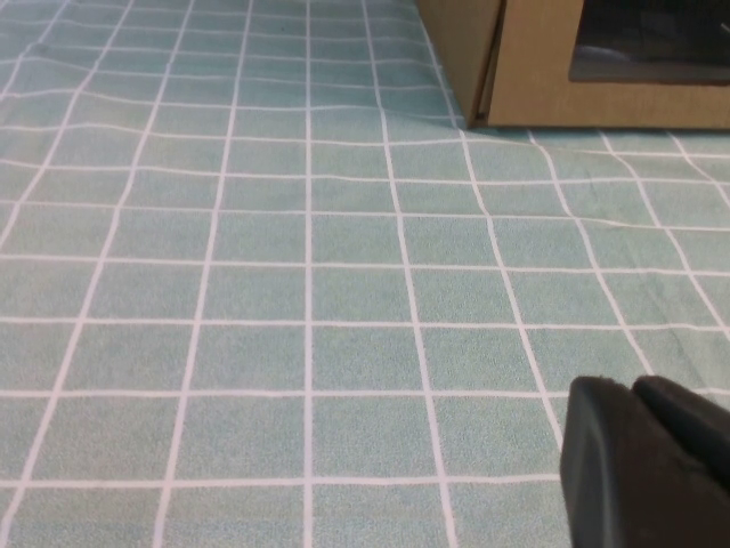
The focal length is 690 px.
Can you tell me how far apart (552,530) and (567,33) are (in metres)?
0.285

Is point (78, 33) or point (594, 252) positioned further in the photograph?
point (78, 33)

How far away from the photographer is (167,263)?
324mm

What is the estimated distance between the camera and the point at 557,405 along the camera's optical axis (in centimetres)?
27.5

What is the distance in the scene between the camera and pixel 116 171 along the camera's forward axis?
37.7 centimetres

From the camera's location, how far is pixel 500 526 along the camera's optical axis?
23.4 cm

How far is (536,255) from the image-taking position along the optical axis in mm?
346

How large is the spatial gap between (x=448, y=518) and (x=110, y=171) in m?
0.259

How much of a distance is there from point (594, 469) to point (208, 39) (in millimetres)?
487

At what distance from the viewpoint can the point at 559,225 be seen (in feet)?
1.202

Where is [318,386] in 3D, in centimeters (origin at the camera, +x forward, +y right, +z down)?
(27.4, -1.9, 4.2)

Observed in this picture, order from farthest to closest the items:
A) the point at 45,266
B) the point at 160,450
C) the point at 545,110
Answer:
the point at 545,110
the point at 45,266
the point at 160,450

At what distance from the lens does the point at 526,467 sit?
0.252 metres

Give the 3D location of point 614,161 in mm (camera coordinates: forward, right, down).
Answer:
(420, 148, -72)

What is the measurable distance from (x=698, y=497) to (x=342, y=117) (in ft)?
1.267

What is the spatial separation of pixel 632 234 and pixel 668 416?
11.17 inches

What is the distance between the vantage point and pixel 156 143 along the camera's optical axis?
40.2 cm

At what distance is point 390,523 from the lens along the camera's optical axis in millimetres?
232

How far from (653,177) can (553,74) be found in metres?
0.084

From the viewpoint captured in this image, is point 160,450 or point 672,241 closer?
point 160,450

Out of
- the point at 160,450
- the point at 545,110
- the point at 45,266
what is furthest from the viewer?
the point at 545,110

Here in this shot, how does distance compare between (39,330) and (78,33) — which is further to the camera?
(78,33)

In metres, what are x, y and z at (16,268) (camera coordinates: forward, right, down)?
(0.314, -0.157, -0.005)
